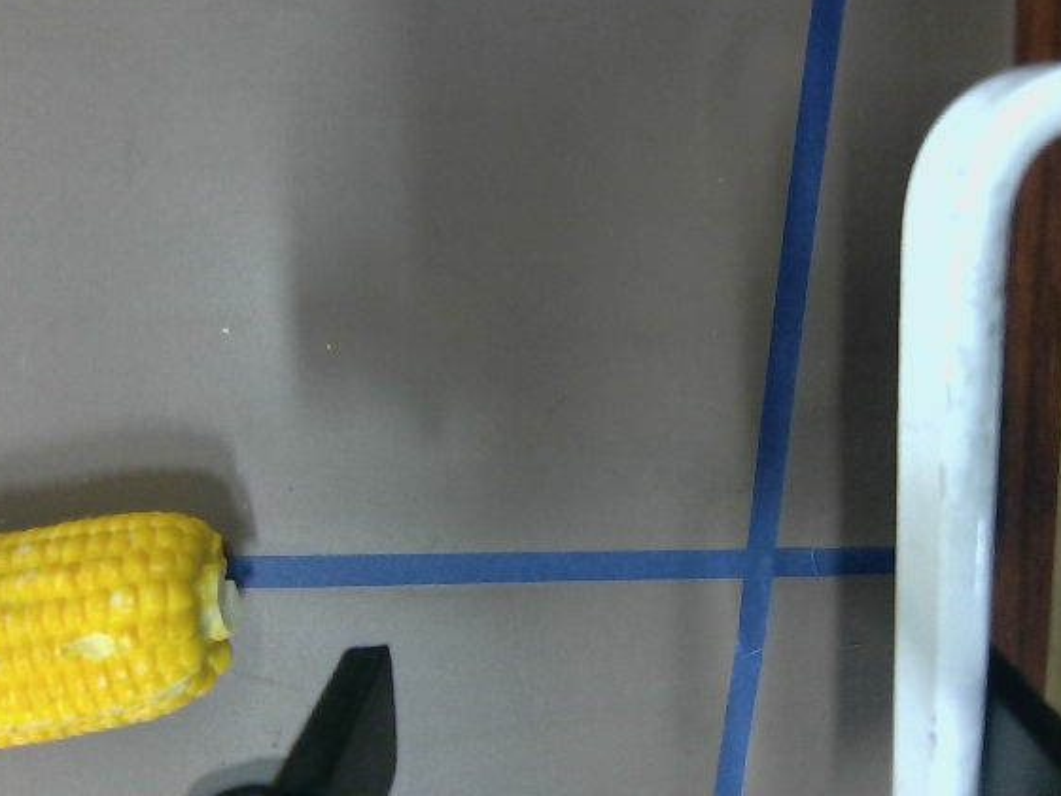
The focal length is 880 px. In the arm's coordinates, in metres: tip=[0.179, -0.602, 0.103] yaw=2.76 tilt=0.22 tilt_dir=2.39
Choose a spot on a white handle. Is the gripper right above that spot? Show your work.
White handle: at (952, 437)
Going straight down, the gripper lands at: (559, 475)
Gap right in the picture ≈ 0.033 m
Gap up in the picture ≈ 0.050 m
Picture right, in the arm's axes = (cos(yaw), sin(yaw)) = (cos(2.76), sin(2.76)) = (-0.928, 0.372)
Picture up, in the arm's axes = (-sin(yaw), cos(yaw)) = (-0.372, -0.928)
Move = gap right · picture right + gap up · picture up = 0.033 · (-0.928, 0.372) + 0.050 · (-0.372, -0.928) = (-0.049, -0.034) m
Goal = tip + move = (0.179, -0.602) + (-0.049, -0.034) = (0.130, -0.636) m
Distance to move = √((-0.049)² + (-0.034)²) = 0.060 m
Lined up (within 0.02 m)? 0.060 ≥ 0.02, so no
